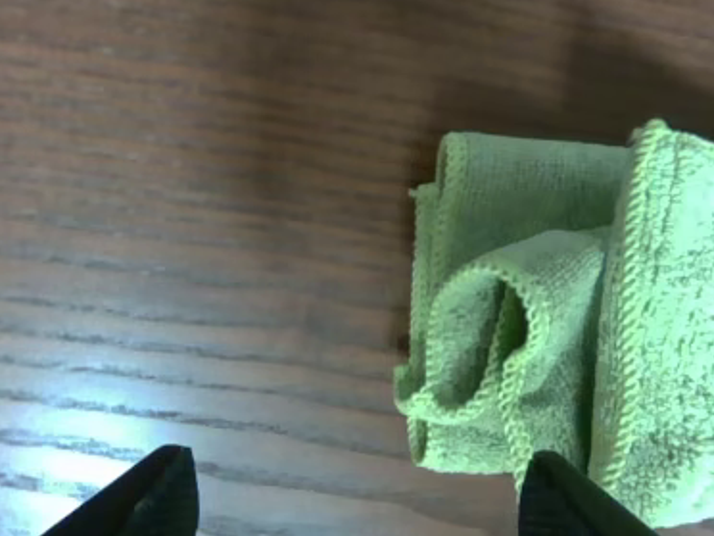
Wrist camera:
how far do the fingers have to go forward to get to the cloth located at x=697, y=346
0.061 m ahead.
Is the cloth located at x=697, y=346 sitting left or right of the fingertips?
Pretty sure it's right.
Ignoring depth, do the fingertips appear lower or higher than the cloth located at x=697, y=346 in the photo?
In the photo, the fingertips appear lower than the cloth located at x=697, y=346.
